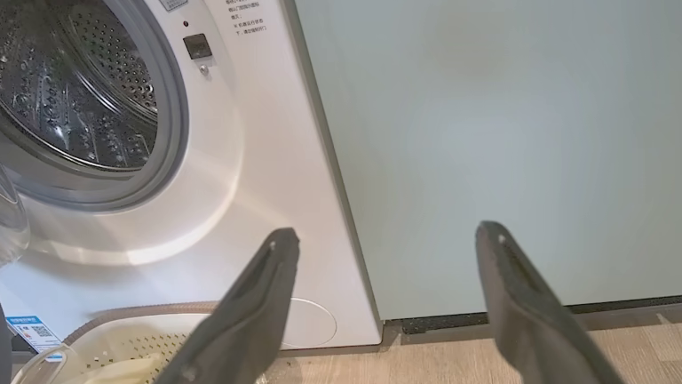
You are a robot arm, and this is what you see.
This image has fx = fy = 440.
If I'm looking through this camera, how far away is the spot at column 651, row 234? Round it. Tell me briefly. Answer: It's about 47 centimeters away.
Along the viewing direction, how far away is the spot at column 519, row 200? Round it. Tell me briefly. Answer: Estimated at 47 centimeters.
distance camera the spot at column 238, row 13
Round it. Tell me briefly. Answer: 39 centimeters from the camera.
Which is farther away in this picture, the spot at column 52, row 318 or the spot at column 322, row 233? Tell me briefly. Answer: The spot at column 52, row 318, by depth.
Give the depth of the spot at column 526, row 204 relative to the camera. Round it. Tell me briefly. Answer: Estimated at 47 centimeters.
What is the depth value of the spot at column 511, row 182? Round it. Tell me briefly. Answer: That's 46 centimeters.
